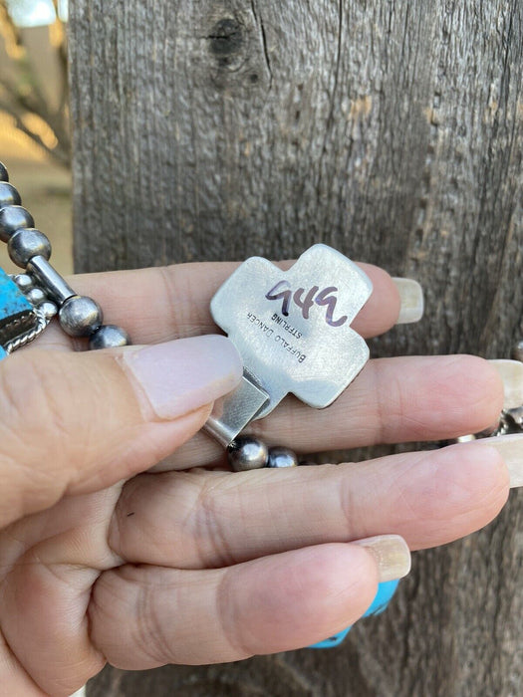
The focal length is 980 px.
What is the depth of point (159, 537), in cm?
16.9
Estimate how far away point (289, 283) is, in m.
0.182
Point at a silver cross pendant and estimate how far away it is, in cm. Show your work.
Location: (289, 334)
Edge pixels: (223, 443), (339, 252)
Apparent span = √((339 - 223)² + (443 - 252)²) = 223 px
Actual span ≈ 4.1 cm
Depth = focal length × actual span / apparent span = 980 × 4.1 / 223 = 18.0 cm
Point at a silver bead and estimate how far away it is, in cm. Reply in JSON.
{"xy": [50, 280], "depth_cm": 18.4}
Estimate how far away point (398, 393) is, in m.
0.179
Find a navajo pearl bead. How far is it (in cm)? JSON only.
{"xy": [80, 316], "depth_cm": 18.0}
